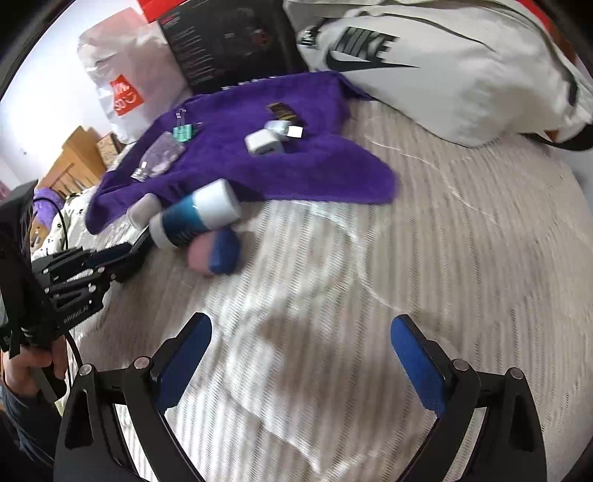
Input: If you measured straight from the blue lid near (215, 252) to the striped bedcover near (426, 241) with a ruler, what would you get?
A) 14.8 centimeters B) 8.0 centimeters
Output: A
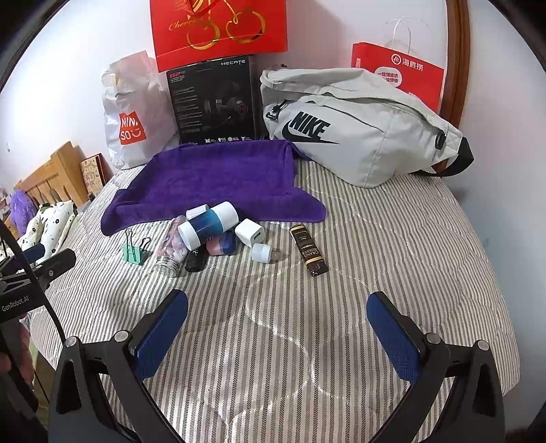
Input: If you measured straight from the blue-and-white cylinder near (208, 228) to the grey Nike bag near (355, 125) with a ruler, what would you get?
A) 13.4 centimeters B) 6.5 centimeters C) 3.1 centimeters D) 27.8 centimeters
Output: D
